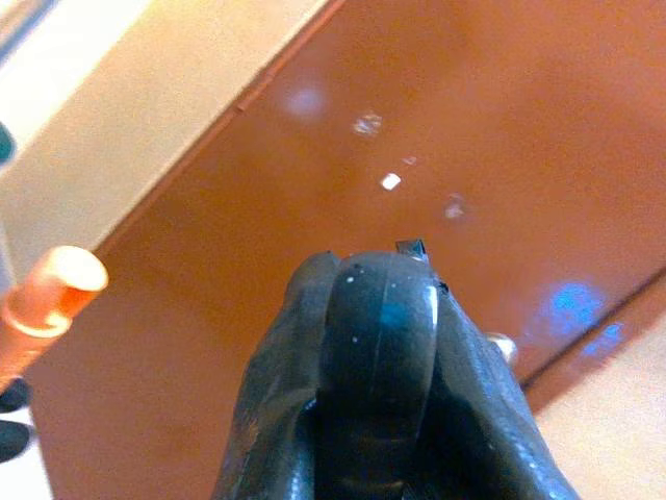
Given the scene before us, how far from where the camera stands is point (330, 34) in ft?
2.897

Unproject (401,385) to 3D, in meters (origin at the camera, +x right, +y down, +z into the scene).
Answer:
(0.009, 0.020, 0.058)

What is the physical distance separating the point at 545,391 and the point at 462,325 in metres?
0.622

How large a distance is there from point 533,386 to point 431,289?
633 millimetres

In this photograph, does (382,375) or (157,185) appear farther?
(157,185)

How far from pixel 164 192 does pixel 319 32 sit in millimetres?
490

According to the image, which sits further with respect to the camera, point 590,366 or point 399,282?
point 590,366

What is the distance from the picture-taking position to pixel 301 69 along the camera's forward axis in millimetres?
893

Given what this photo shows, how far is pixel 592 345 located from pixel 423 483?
2.116 ft

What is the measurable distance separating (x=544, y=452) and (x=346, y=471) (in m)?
0.028

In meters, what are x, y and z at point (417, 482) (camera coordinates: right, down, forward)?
(0.012, 0.035, 0.062)

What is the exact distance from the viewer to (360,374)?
5.8cm

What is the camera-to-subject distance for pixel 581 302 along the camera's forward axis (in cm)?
60.8

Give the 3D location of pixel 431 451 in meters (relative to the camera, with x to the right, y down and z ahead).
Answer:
(0.014, 0.030, 0.061)

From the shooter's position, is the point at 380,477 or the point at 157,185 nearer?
the point at 380,477

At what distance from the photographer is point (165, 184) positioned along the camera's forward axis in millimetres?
954

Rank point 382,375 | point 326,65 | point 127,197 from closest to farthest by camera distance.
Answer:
point 382,375 < point 326,65 < point 127,197

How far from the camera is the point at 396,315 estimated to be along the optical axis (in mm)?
58

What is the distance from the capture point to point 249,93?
91.7 centimetres

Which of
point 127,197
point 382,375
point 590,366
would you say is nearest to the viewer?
point 382,375

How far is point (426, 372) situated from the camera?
59mm

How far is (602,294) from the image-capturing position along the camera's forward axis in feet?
1.973

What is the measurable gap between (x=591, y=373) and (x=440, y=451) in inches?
25.33
